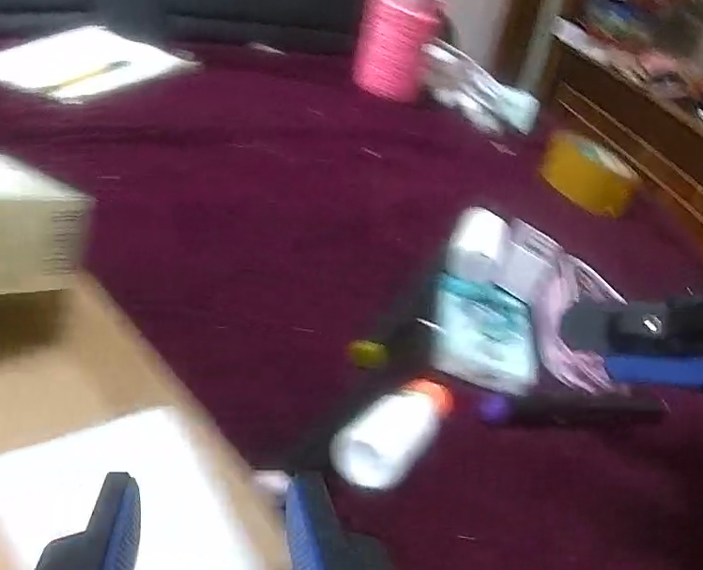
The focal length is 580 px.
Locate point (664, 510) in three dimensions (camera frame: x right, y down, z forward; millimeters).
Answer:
(184, 117, 274)

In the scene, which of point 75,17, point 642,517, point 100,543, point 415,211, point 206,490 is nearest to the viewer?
point 100,543

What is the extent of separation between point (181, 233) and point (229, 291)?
0.200 feet

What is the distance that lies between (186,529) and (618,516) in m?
0.222

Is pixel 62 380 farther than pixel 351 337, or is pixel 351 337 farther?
pixel 351 337

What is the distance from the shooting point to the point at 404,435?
22.7 cm

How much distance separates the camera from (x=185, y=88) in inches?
21.97

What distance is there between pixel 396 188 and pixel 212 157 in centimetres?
15.4

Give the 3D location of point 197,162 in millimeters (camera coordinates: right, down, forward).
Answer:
(-116, -96, 429)

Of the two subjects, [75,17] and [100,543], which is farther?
[75,17]

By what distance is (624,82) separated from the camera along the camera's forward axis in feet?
4.249

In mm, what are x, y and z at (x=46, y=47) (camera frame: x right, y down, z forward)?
(-334, -287, 560)

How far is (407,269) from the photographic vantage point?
1.255 ft

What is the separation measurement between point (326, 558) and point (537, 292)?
33.9cm

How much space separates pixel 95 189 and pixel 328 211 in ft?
0.544

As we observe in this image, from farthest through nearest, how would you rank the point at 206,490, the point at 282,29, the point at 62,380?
the point at 282,29 → the point at 62,380 → the point at 206,490

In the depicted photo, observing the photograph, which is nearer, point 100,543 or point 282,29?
point 100,543

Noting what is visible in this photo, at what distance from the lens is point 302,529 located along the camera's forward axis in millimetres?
97

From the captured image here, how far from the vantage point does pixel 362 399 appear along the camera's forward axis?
257 mm

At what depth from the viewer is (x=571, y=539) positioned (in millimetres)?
241

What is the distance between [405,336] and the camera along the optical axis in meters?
0.305

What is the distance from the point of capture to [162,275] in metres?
0.307

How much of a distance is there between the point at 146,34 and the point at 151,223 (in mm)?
1218
